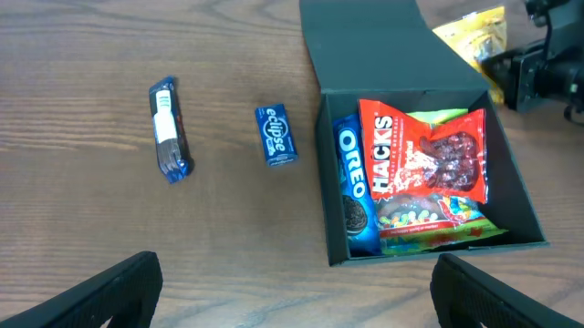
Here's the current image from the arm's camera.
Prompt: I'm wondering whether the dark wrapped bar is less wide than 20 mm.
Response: No

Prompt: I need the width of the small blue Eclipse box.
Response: 36 mm

